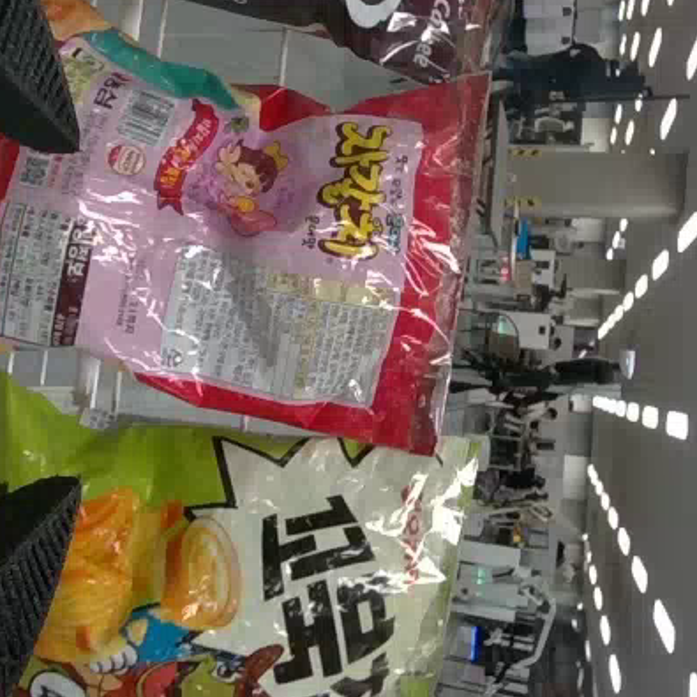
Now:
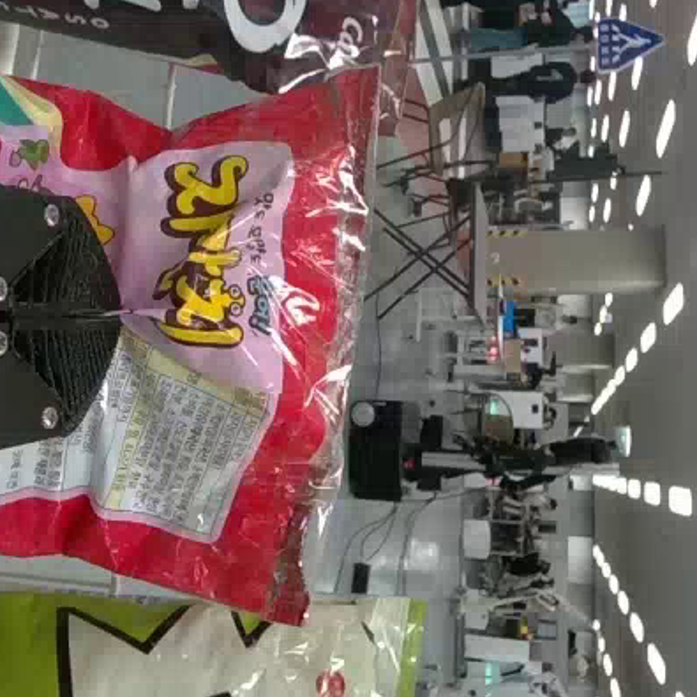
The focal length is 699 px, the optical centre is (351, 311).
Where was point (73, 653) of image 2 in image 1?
[229, 465]
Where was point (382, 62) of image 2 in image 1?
[465, 36]
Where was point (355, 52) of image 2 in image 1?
[443, 26]
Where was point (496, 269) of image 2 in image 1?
[512, 189]
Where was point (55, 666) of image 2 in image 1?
[218, 473]
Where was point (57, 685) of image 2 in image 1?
[221, 484]
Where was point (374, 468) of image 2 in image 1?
hidden
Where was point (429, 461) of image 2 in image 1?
hidden
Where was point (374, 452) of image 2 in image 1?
hidden
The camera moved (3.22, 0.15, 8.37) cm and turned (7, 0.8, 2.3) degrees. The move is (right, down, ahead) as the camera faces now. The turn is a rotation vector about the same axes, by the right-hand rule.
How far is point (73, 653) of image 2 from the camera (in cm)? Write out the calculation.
Match in image 1: (229, 465)
Lens distortion: small
Corrected for the turn = (229, 465) rotated by (-7, -0.8, -2.3) degrees = (223, 563)
Disparity in x = 223 - 73 = 150 px
Pixels from centre = 223 - 351 = -128 px
Depth = (focal length * move right - pixels from centre * move ahead) / disparity = (699 * 3.22 - (-128) * 8.37) / 150 = (2250.78 - (-1071.36)) / 150 = 3322.14 / 150 = 22.1 cm
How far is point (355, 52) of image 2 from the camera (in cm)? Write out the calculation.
Match in image 1: (443, 26)
Lens distortion: small
Corrected for the turn = (443, 26) rotated by (-7, -0.8, -2.3) degrees = (420, 119)
Disparity in y = 119 - 52 = 67 px
Pixels from centre = 119 - 311 = -192 px
Depth = (focal length * move down - pixels from centre * move ahead) / disparity = (699 * 0.15 - (-192) * 8.37) / 67 = (104.85 - (-1607.04)) / 67 = 1711.89 / 67 = 25.6 cm
